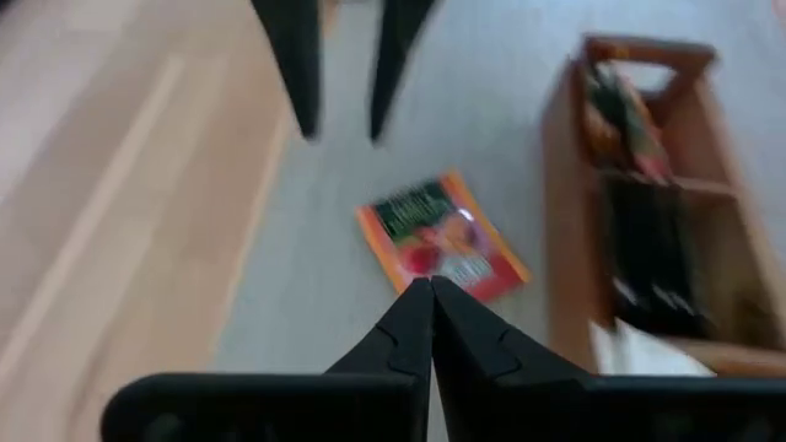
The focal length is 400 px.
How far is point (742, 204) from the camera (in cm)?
17.5
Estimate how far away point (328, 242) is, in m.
0.215
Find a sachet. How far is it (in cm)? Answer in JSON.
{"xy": [443, 236], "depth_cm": 21.8}
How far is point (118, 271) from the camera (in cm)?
20.2
